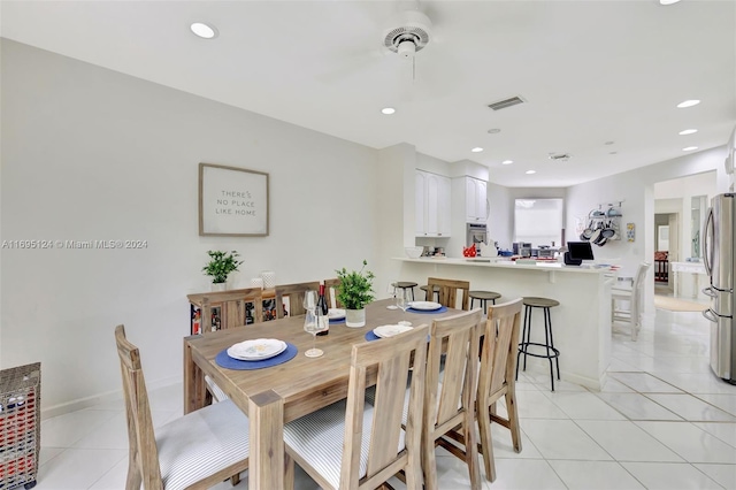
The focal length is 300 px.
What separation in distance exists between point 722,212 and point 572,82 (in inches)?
79.0

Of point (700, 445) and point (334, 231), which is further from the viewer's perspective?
point (334, 231)

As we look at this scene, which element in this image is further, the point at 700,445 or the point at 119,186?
the point at 119,186

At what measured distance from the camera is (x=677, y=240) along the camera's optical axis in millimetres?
7328

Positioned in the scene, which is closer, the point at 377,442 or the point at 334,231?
the point at 377,442

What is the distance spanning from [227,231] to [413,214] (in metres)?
2.49

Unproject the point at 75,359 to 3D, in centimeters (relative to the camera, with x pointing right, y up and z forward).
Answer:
(-225, -88, 234)

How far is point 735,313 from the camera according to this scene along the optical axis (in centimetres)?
286

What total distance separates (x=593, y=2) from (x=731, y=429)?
2983mm

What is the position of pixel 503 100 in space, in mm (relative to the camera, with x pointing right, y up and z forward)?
(1308, 1397, 2947)

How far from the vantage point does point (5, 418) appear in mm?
1570

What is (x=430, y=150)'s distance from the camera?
15.1 feet

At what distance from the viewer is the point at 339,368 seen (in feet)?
4.27

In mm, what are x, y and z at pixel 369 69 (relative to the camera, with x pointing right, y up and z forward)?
(14, 1395, 2422)

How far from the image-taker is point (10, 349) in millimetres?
2119

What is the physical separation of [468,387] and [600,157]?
509cm

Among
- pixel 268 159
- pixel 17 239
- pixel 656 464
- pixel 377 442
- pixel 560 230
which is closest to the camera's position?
pixel 377 442

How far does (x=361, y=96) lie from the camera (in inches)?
113

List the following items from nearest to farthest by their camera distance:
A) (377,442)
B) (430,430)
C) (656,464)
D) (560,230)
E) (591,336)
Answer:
1. (377,442)
2. (430,430)
3. (656,464)
4. (591,336)
5. (560,230)

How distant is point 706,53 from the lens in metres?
2.19

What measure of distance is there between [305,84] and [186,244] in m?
1.81

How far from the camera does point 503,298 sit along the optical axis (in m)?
3.35

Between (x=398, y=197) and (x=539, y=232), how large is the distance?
5155mm
